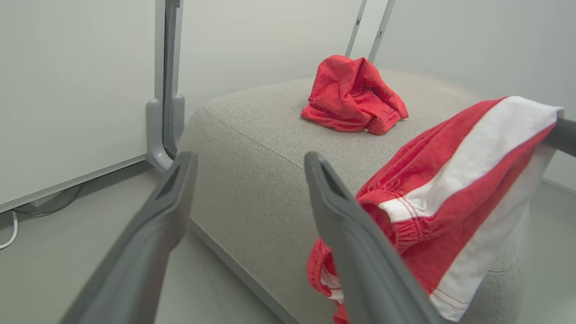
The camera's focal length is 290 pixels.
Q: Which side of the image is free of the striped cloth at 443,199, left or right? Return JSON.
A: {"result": "left"}
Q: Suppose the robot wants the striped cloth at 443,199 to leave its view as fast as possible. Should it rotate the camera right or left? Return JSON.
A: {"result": "left"}
